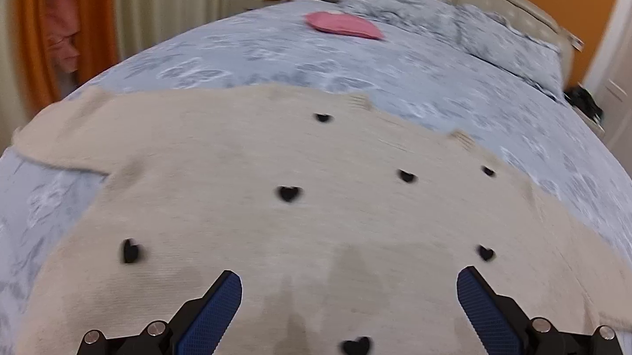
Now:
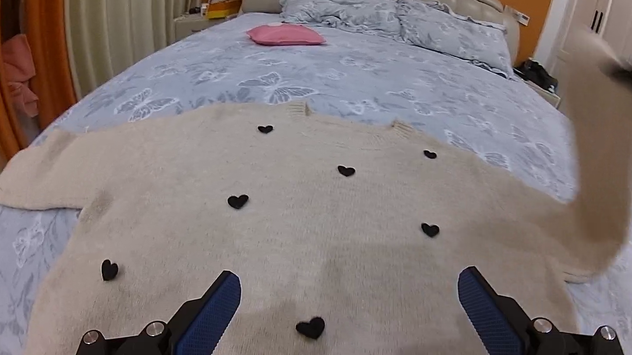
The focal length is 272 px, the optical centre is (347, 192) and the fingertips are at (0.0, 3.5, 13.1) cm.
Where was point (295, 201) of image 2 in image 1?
[351, 202]
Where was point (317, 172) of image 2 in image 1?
[377, 174]
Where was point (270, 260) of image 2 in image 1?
[319, 265]
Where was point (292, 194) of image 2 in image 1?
[349, 193]
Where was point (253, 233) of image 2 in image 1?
[304, 232]
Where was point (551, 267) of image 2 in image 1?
[589, 307]
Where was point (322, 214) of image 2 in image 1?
[380, 221]
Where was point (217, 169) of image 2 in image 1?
[268, 153]
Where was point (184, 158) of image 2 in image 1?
[231, 135]
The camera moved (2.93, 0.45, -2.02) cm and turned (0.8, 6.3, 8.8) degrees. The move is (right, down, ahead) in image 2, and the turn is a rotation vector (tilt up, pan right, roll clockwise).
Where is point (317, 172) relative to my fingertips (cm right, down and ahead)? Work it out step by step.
Match in image 1: (377, 174)
Lens distortion: small
Corrected for the turn = (377, 174) rotated by (-0.8, -6.3, -8.8) degrees = (344, 176)
Shift in x = 344 - 317 = 27 px
Pixels from centre = 344 - 347 = -3 px
Depth = (focal length × move right - pixels from centre × move ahead) / shift = (272 × 2.93 - (-3) × (-2.02)) / 27 = (796.96 - 6.06) / 27 = 790.9 / 27 = 29.3 cm
Right of the camera = (x - centre x) × depth / focal length = (317 - 347) × 29.3 / 272 = -3.2 cm
Down from the camera = (y - centre y) × depth / focal length = (172 - 192) × 29.3 / 272 = -2.2 cm
Offset = (right, down, depth) - fingertips = (-3.2, -2.2, 29.3) - (0.0, 3.5, 13.1) = (-3.2, -5.7, 16.2) cm
Between the fingers? no
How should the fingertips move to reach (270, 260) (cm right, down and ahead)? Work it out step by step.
Match in image 1: (319, 265)
Lens distortion: too large to triangulate
Depth ≈ 20.2 cm
Right of the camera ≈ -6.0 cm
Down from the camera ≈ 5.4 cm
Offset = (right, down, depth) - fingertips = (-6.0, 5.4, 20.2) - (0.0, 3.5, 13.1) = (-6.0, 1.9, 7.1) cm
Between the fingers? no
